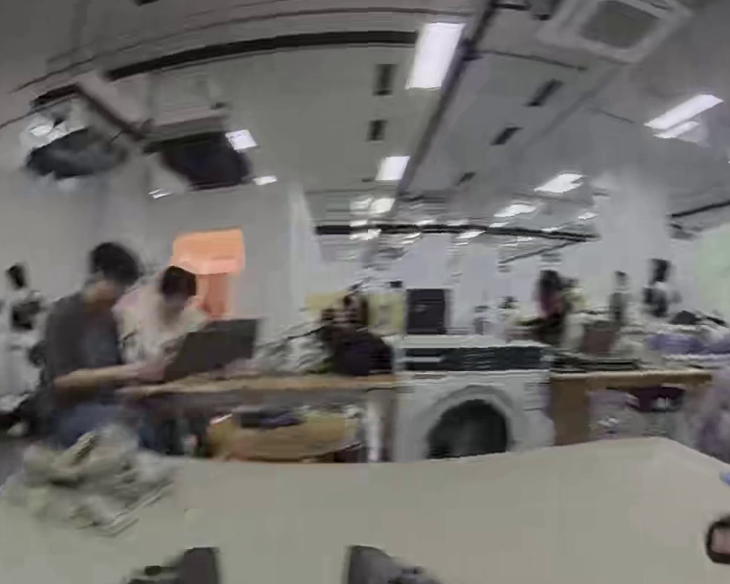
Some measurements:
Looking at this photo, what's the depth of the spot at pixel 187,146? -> 4.9 meters.
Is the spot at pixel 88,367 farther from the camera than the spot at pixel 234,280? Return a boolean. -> False
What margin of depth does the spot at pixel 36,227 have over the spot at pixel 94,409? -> 2.8 meters.
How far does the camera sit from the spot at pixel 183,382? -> 1.3 meters.
